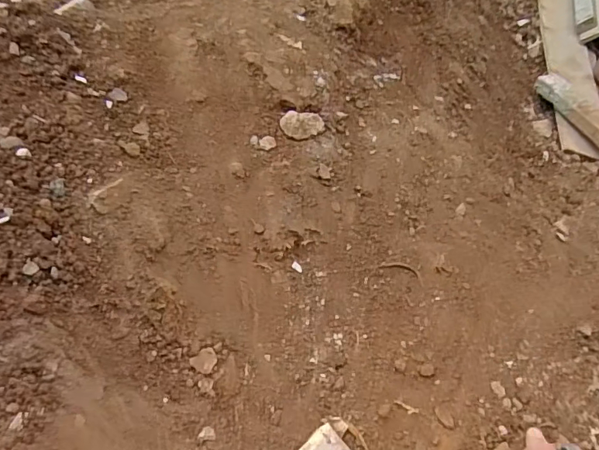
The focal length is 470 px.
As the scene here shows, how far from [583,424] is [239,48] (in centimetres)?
84.7

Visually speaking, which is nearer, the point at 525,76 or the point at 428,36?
the point at 428,36

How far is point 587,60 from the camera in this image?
5.129 ft

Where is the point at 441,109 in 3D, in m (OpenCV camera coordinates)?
(0.302, -0.246, 1.001)

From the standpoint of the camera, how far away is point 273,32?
3.028 feet

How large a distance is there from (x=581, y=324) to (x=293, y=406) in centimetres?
55.2

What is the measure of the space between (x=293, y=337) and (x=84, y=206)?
0.346 meters

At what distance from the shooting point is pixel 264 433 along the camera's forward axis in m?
0.627

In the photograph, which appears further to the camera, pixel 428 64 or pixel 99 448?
pixel 428 64

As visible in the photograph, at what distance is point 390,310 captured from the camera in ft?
2.481

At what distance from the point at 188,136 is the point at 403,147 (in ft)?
1.284

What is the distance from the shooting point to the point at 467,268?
32.08 inches

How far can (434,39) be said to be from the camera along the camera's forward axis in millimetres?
1161

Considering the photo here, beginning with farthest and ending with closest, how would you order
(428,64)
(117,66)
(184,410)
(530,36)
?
(530,36)
(428,64)
(117,66)
(184,410)

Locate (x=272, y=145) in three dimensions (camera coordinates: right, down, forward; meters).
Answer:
(-0.045, -0.131, 0.779)

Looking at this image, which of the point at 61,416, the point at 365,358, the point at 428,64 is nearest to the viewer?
the point at 61,416

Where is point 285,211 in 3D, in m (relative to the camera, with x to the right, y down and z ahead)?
(-0.022, -0.022, 0.752)

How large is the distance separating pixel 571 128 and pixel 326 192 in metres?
0.893

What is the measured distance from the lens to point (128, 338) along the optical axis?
0.603 meters

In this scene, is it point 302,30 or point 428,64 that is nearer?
point 302,30

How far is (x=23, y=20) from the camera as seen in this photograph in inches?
32.20

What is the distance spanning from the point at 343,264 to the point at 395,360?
0.169 metres

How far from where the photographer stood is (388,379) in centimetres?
70.5
